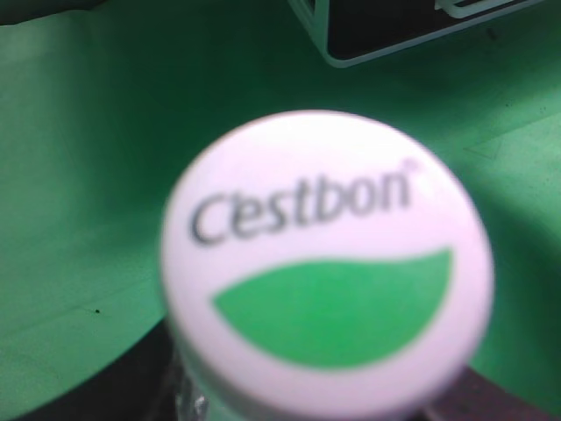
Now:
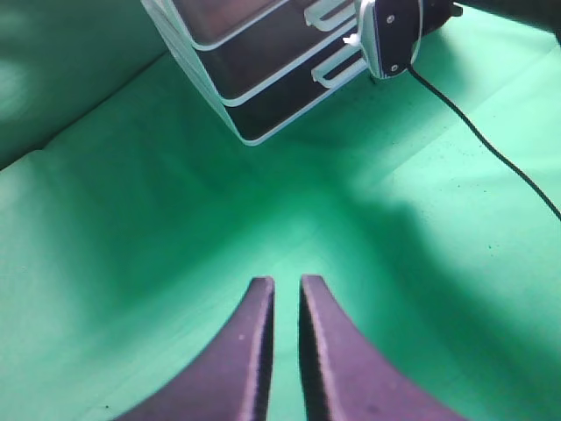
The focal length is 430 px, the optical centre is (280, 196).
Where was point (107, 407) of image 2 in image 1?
[97, 311]
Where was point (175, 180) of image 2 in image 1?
[238, 82]
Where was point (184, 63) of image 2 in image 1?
out of view
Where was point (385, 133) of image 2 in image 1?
[498, 93]
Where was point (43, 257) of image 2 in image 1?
[59, 124]
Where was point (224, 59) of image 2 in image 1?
out of view
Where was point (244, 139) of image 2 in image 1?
[330, 56]
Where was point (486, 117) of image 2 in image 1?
out of view
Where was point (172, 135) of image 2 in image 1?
[244, 34]
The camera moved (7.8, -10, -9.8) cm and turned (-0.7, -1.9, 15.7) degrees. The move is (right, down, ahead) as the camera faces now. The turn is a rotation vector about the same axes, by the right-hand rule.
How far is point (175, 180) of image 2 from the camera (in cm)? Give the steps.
Same point in image 1: (238, 82)
Lens distortion: small
Corrected for the turn = (238, 82) rotated by (0.7, 1.9, -15.7) degrees = (222, 91)
Shift in y = 91 - 180 = -89 px
Pixels from centre = 91 - 196 = -105 px
Depth = (focal length * move down - pixels from centre * move ahead) / shift = (430 * (-10) - (-105) * (-9.8)) / (-89) = (-4300 - 1029) / (-89) = -5329 / (-89) = 59.9 cm
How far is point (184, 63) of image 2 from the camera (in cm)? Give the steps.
Same point in image 1: out of view, so can't triangulate
Estimated depth ≈ 62.8 cm
